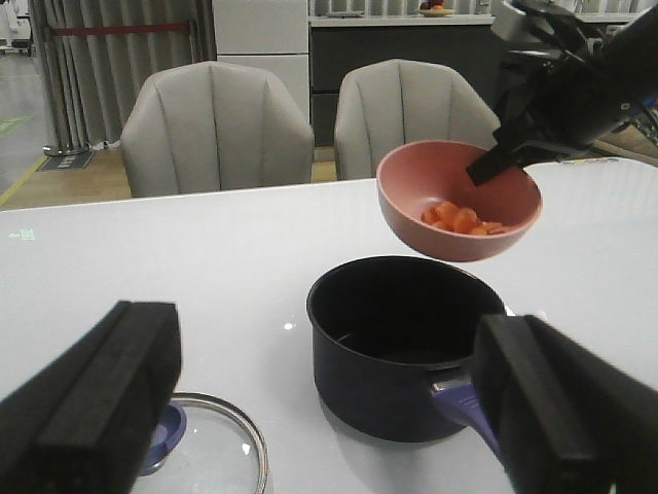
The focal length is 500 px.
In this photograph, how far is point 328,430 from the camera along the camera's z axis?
42.2cm

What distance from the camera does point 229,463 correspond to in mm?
394

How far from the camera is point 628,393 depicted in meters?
0.073

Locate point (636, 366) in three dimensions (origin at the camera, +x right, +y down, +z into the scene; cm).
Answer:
(29.5, 13.7, 48.9)

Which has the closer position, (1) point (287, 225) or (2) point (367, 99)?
(1) point (287, 225)

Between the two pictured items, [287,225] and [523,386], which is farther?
[287,225]

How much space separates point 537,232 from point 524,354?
0.741 m

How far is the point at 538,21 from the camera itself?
0.364 metres

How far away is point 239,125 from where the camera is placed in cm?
136.6

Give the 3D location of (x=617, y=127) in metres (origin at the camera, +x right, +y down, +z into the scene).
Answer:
(0.212, -0.071, 0.375)

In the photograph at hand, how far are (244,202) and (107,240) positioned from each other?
0.762 ft

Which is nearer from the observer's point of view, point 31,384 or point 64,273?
point 31,384

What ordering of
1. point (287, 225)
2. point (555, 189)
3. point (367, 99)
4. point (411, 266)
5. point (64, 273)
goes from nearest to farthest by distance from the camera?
point (411, 266)
point (64, 273)
point (287, 225)
point (555, 189)
point (367, 99)

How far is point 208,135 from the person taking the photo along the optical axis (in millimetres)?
1364

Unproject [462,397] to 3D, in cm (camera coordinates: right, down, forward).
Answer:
(8.8, 11.6, 33.8)

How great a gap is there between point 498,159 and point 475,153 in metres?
0.036

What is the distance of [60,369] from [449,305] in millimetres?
443

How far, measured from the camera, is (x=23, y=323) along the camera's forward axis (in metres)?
0.562

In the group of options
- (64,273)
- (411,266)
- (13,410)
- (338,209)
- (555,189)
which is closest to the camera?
(13,410)

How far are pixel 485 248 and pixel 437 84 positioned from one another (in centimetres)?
115.2

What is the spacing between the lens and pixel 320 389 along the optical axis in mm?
446

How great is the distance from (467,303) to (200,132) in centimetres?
104.8

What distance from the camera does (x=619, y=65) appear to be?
35.1 cm
